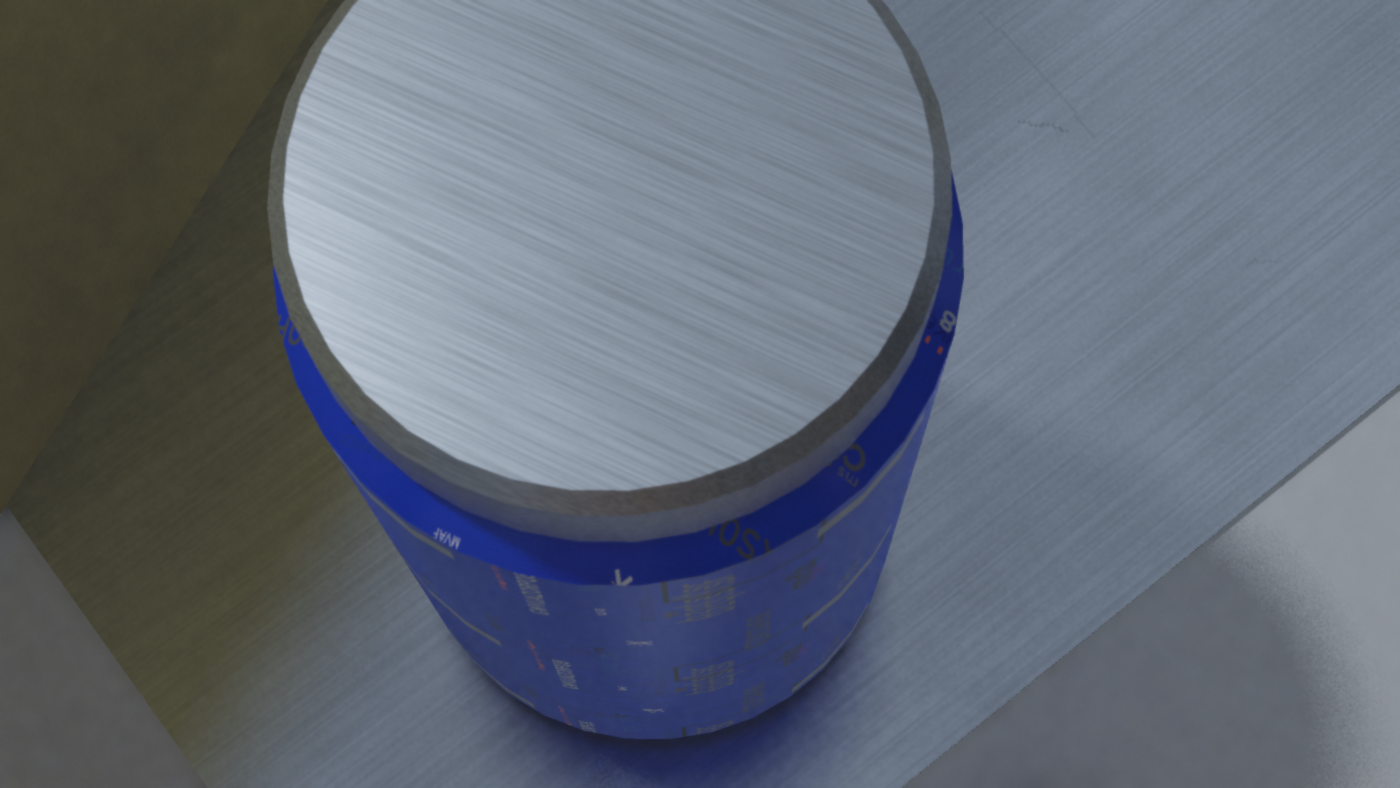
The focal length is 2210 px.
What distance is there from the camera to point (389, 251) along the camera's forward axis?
8.59 inches

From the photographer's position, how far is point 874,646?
1.133 feet

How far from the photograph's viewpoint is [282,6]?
0.363 m

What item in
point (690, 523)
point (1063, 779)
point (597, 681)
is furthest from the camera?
point (1063, 779)

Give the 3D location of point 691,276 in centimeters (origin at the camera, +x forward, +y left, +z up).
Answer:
(21.7, 0.1, 1.2)

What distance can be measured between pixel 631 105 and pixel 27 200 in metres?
0.126

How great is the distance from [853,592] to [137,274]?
0.136 meters

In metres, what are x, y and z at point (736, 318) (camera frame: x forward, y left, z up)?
(0.216, -0.004, 0.007)

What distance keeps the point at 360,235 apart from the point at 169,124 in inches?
5.40

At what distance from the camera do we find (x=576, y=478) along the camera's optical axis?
211 mm

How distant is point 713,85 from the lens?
223 mm

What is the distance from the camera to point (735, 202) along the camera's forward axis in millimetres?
219

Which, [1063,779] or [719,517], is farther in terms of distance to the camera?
[1063,779]

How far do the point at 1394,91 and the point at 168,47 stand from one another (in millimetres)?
201

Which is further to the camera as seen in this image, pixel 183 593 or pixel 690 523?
pixel 183 593

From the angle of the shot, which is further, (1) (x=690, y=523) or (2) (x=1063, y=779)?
(2) (x=1063, y=779)

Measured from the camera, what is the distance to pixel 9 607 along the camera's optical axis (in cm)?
35.0

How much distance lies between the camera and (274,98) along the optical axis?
374 millimetres

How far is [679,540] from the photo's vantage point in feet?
0.743

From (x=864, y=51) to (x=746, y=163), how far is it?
0.017m

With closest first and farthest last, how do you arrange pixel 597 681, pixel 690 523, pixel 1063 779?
pixel 690 523
pixel 597 681
pixel 1063 779

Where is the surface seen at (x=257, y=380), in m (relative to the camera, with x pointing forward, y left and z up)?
(0.359, 0.072, 0.002)

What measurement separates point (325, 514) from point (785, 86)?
155mm
